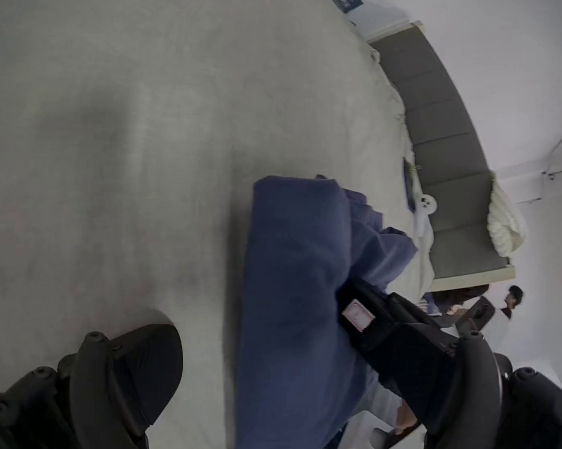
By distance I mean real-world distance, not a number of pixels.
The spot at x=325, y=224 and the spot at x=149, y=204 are 0.079 m apart.
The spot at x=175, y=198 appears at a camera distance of 0.100 m.
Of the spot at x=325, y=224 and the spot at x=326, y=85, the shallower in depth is the spot at x=325, y=224.
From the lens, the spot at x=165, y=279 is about 0.091 m away.
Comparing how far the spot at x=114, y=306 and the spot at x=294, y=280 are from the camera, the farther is the spot at x=294, y=280.
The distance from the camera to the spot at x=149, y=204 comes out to 0.090 m.
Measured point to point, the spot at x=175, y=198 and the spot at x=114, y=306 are 0.055 m apart.
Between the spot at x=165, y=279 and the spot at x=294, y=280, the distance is 0.056 m.
